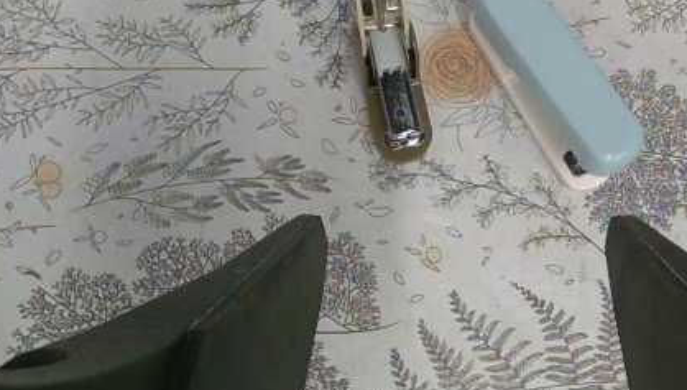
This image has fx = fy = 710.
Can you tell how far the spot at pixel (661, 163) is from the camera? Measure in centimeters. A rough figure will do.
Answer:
34 cm
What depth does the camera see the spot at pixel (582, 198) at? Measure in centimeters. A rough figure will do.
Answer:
33 cm
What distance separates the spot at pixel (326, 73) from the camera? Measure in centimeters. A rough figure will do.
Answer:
34 cm
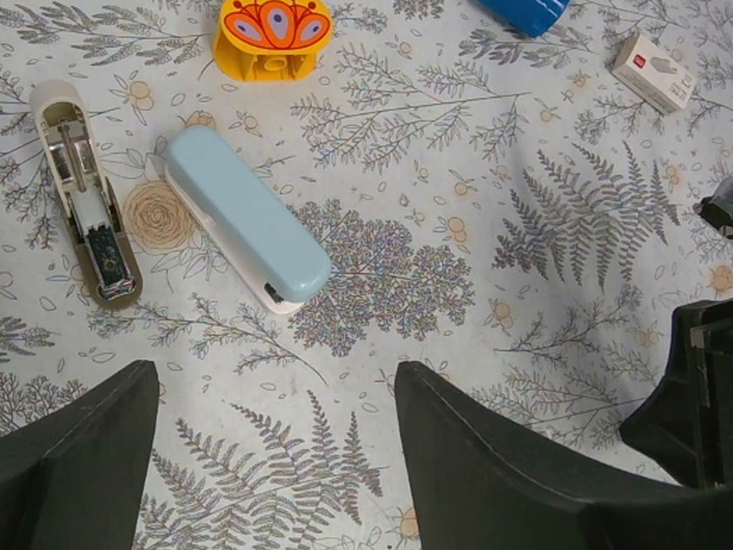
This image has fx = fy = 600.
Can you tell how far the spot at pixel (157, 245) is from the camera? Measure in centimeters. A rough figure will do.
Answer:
31 cm
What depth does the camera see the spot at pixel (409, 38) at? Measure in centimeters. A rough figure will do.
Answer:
39 cm
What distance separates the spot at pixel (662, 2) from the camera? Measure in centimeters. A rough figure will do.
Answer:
49 cm
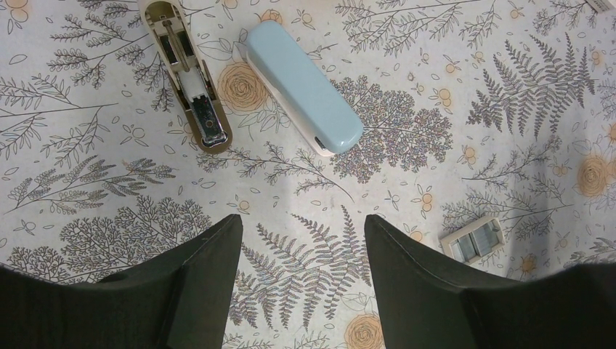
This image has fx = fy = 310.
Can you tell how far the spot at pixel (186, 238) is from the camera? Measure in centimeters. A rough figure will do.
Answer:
24 cm
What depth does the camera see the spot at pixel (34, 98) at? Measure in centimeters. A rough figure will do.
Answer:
21 cm
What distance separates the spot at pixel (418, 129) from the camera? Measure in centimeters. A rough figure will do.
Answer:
28 cm
